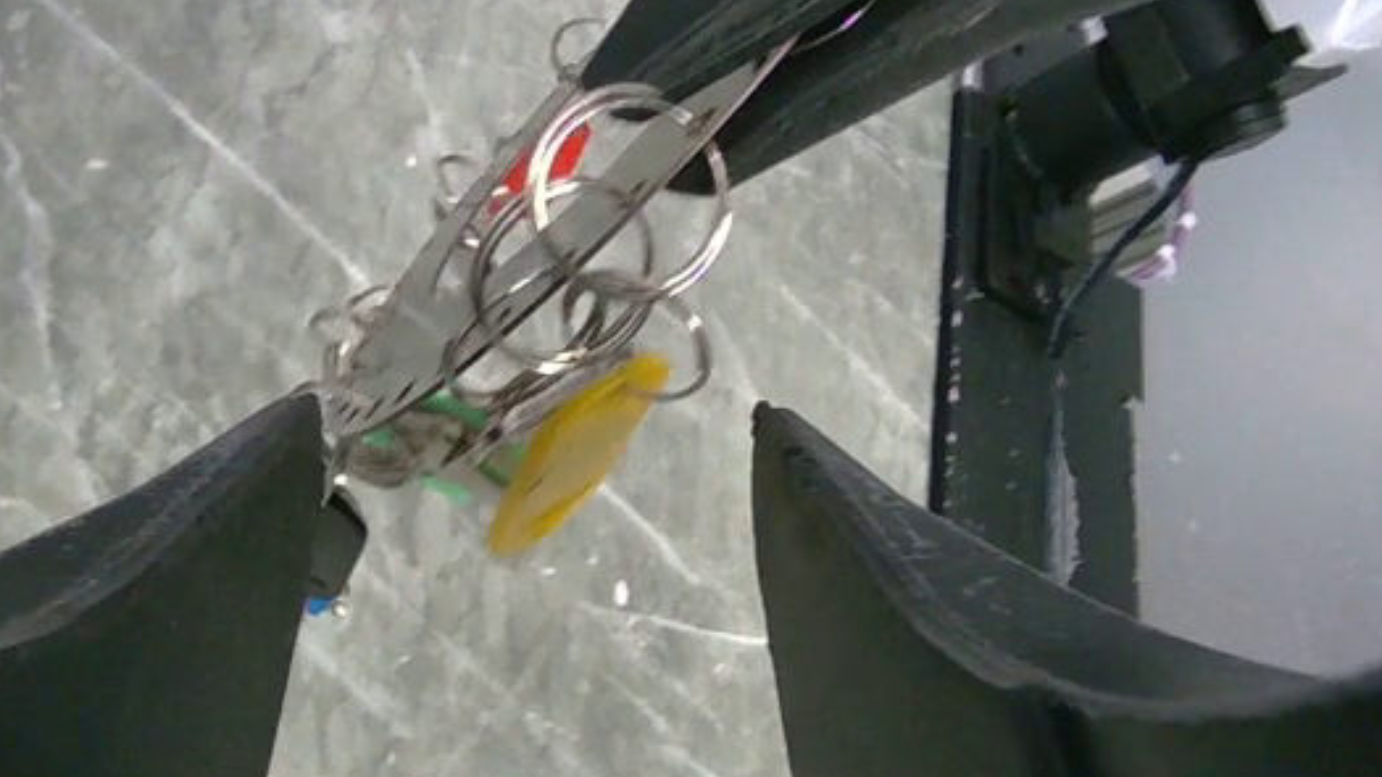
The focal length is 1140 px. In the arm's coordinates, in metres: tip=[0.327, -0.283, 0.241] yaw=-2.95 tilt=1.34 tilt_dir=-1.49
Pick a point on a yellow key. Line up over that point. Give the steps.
Yellow key: pixel (580, 443)
Where the gripper would land: (534, 424)
Gap right in the image ≈ 0.004 m
Gap up in the image ≈ -0.003 m
Image right, in the arm's axes = (cos(yaw), sin(yaw)) = (cos(-2.95), sin(-2.95)) = (-0.982, -0.190)
Image up, in the arm's axes = (-sin(yaw), cos(yaw)) = (0.190, -0.982)
Move = gap right * image right + gap up * image up = 0.004 * (-0.982, -0.190) + (-0.003) * (0.190, -0.982) = (-0.004, 0.002) m
New position = tip + move = (0.327, -0.283) + (-0.004, 0.002) = (0.323, -0.281) m
Distance to move = sqrt((-0.004)^2 + 0.002^2) = 0.004 m
Already lined up (within 0.02 m)? 0.004 < 0.02, so yes
